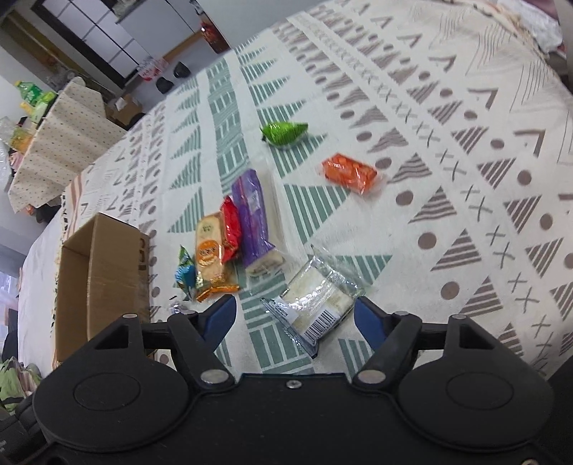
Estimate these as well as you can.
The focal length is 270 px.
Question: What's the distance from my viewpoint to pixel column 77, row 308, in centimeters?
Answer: 32.0

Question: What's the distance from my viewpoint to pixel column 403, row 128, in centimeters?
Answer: 26.4

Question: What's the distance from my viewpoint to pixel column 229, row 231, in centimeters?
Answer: 26.5

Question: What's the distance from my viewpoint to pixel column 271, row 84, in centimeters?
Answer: 39.3

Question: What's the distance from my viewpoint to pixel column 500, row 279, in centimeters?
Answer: 17.4

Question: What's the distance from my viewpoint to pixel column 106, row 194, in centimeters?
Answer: 54.5

